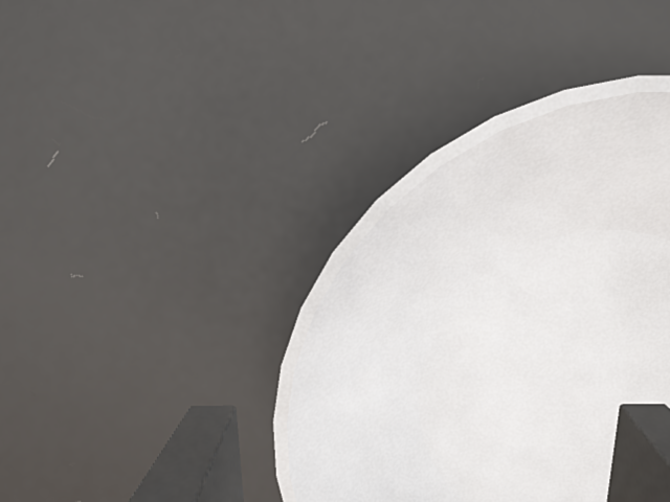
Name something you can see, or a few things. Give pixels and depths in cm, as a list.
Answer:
- plate (561, 302): 13.8 cm

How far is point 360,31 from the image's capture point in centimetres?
12.6

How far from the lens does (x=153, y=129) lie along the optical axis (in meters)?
0.134

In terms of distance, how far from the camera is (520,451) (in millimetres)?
149

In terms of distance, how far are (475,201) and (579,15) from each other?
5.0cm

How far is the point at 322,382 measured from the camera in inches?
5.02

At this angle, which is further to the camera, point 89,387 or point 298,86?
point 89,387

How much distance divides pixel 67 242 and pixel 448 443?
11.2 cm

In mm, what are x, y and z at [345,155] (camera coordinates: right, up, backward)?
(3, 23, -134)

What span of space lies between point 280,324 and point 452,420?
53mm

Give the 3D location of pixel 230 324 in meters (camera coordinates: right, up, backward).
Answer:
(-0.027, -0.019, -0.146)

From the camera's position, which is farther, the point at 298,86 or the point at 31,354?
the point at 31,354

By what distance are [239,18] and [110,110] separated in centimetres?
3.7

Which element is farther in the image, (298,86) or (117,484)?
(117,484)

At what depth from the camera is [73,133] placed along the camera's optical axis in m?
0.135

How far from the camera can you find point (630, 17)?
124 mm

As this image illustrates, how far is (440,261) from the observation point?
130 millimetres

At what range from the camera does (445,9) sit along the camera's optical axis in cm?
12.5
